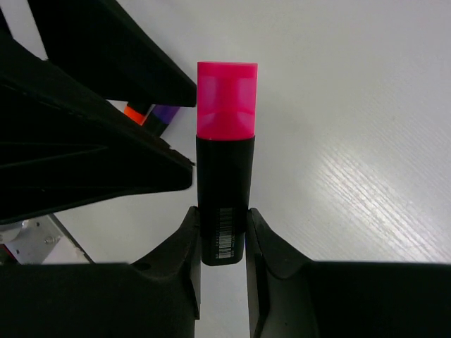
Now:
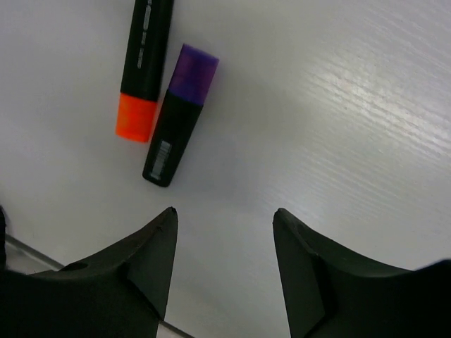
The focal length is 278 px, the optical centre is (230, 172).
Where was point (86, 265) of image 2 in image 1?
on the gripper
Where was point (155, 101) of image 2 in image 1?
[143, 115]
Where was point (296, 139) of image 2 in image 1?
hidden
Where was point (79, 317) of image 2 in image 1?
on the gripper
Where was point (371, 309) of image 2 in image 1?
on the gripper
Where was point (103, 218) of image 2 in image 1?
hidden
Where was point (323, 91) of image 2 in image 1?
hidden
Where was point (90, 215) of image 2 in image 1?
hidden
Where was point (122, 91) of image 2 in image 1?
[127, 104]
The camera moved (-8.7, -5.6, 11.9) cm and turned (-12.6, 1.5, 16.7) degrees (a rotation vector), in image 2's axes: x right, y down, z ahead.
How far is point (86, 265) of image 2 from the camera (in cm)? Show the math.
Same point in image 1: it moves with the camera, so can't triangulate
Estimated depth: about 7.5 cm
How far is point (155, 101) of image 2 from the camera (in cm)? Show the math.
Same point in image 1: (143, 115)
Lens distortion: small
Without the rotation = (143, 115) rotated by (12.6, -1.5, -16.7) degrees = (106, 79)
Shift in x = 106 - 155 = -49 px
Pixels from centre = 106 - 230 = -124 px
Depth = (focal length * move right - pixels from centre * move ahead) / shift = (278 * (-8.7) - (-124) * 11.9) / (-49) = (-2418.6 - (-1475.6)) / (-49) = -943 / (-49) = 19.2 cm
